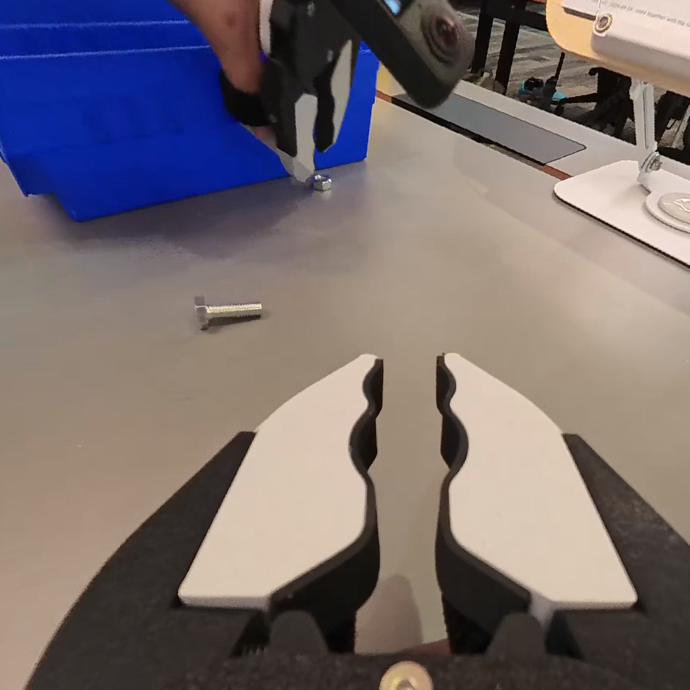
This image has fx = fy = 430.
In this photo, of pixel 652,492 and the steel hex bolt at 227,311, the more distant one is the steel hex bolt at 227,311.
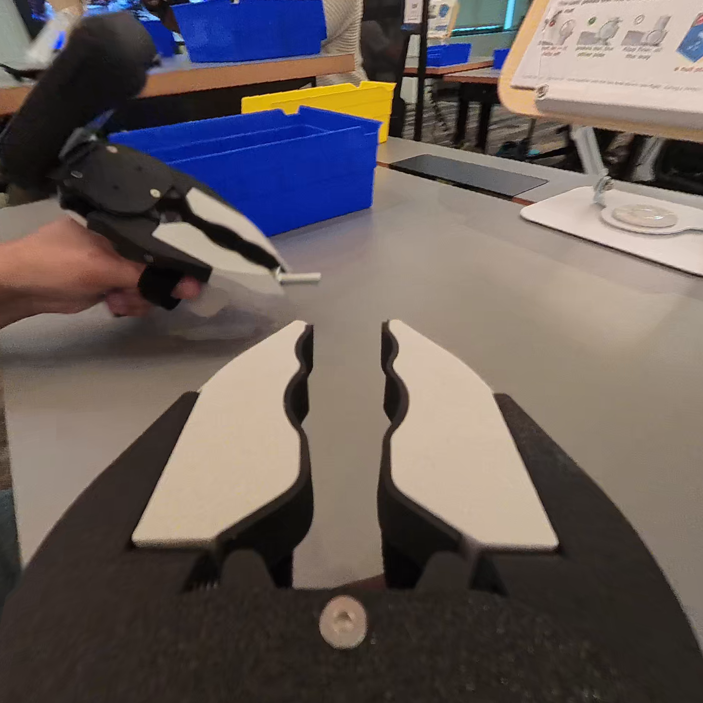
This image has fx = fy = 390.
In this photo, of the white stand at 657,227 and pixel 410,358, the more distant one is the white stand at 657,227.
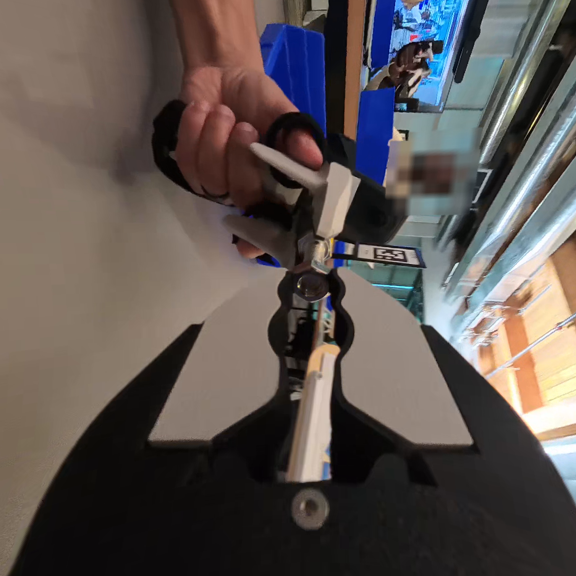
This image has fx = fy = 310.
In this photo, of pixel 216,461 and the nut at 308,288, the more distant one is the nut at 308,288.
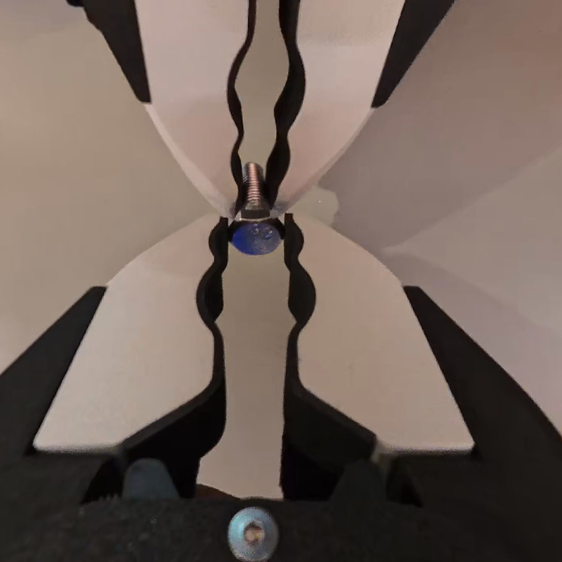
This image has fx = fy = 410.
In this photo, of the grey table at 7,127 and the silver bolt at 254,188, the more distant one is the grey table.
